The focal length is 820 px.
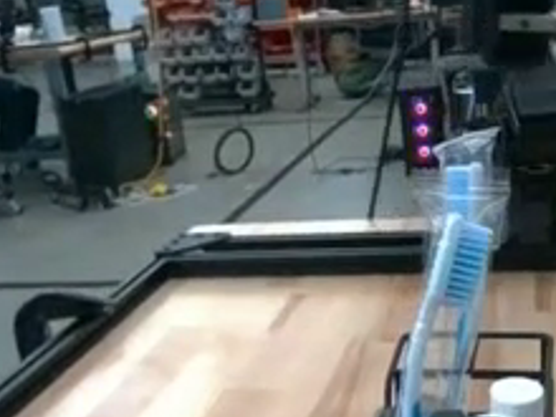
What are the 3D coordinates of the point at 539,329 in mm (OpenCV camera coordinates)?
(212, 98, 637)

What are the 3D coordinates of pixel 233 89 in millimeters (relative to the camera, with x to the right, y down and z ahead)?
(-222, -637, 4666)

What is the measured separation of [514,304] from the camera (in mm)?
696

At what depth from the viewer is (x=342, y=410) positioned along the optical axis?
565mm

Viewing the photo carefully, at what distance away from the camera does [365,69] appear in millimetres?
4426

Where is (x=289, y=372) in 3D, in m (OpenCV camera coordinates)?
(0.010, 0.128, 0.631)

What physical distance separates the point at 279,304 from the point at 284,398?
0.189 metres

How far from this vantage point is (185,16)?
4.648m

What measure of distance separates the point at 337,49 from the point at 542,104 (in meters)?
3.809

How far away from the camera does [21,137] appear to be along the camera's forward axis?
4.167 meters

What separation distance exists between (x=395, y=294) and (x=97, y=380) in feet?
0.903

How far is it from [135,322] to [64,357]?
0.309ft

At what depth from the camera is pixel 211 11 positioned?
4621 millimetres

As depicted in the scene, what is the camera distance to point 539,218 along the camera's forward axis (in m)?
0.750

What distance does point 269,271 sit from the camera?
0.859 metres

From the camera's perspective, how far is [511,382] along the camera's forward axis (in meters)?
0.357
